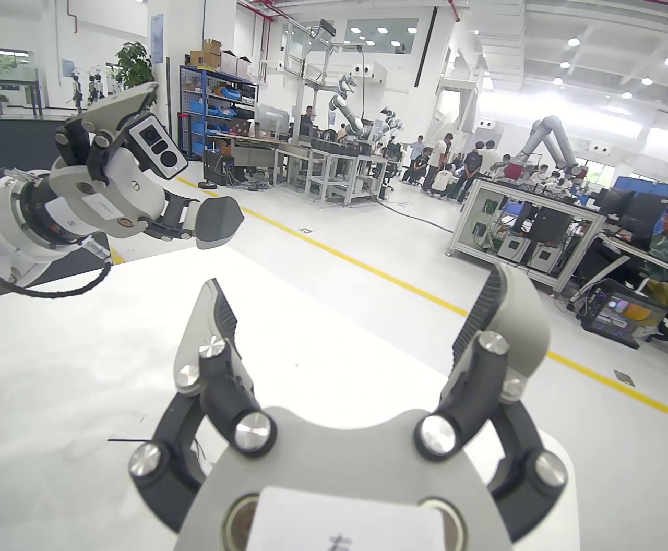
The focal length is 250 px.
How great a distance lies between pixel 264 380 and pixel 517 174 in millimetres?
3993

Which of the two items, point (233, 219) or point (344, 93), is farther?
point (344, 93)

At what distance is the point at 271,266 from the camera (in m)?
2.141

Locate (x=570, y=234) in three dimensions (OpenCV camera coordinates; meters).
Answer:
(2.352, -0.252, 2.380)

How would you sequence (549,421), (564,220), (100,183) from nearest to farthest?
(100,183)
(549,421)
(564,220)

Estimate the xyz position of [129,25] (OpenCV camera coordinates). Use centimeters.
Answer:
(-388.8, -440.4, 413.1)

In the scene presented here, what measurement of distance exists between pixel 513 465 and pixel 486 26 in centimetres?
607.7

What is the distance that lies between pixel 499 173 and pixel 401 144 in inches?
93.85

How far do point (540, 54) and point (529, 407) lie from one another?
6.062 meters

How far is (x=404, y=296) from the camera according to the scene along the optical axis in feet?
6.913

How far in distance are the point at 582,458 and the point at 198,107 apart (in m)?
6.092

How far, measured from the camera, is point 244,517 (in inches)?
1.81

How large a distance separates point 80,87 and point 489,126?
24.944ft

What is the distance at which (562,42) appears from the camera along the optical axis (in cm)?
369.8

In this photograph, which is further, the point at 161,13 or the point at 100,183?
the point at 161,13

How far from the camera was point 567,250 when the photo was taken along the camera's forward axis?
245.2 cm

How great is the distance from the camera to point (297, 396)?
1.293 ft

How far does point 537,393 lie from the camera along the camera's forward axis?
1.390 metres

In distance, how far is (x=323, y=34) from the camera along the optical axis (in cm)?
466.3

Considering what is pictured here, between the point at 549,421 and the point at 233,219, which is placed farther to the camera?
the point at 549,421

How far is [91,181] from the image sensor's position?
0.577 feet

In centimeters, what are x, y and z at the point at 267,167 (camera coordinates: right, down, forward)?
(-121.9, -168.3, 448.5)

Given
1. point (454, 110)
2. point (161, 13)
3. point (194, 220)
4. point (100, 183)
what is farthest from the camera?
point (454, 110)
